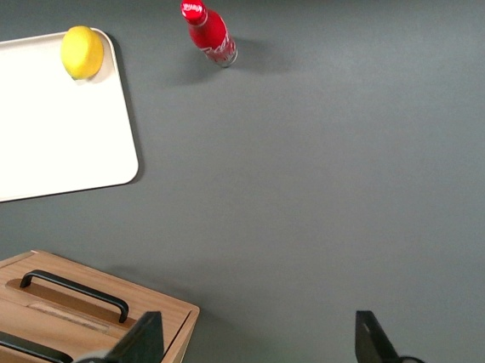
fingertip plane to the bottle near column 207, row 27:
292mm.
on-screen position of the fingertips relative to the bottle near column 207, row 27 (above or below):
Below.
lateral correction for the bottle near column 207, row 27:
Left.
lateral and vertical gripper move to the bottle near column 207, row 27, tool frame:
Left by 79mm, up by 243mm.
